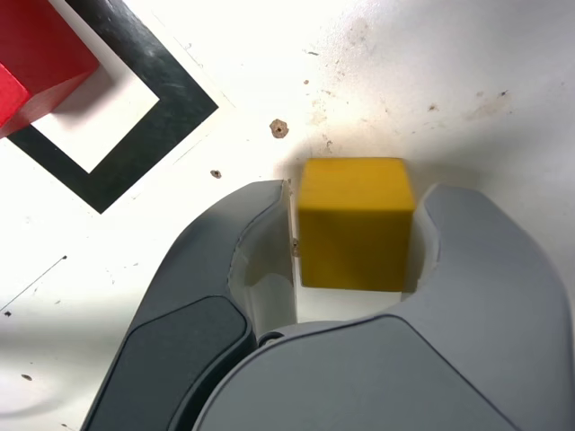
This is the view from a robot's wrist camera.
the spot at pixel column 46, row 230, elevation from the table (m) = 0.000
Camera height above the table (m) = 0.139
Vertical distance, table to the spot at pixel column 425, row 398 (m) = 0.110
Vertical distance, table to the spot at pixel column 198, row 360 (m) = 0.105
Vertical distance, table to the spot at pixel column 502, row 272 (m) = 0.082
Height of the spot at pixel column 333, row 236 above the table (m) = 0.047
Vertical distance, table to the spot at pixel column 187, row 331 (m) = 0.099
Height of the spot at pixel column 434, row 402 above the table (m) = 0.111
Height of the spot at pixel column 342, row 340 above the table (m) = 0.101
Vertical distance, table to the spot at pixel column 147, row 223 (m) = 0.000
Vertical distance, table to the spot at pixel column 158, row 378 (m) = 0.109
